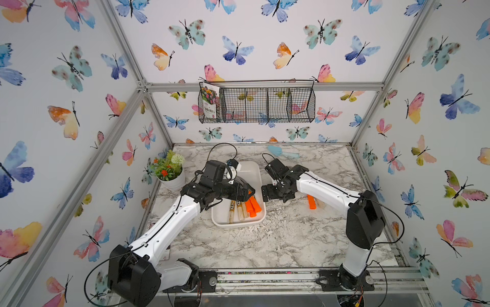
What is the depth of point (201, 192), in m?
0.552
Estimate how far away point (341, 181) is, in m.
1.059
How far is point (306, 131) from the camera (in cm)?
122.3
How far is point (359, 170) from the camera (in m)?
1.133
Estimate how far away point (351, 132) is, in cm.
118.2
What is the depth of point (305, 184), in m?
0.587
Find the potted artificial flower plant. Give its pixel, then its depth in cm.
(169, 171), 91.6 cm
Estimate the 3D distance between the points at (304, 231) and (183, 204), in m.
0.600
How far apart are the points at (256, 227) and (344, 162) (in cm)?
66.0
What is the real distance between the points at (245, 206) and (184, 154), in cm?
52.8
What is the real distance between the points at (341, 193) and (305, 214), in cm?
44.3
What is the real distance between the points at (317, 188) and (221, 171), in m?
0.302
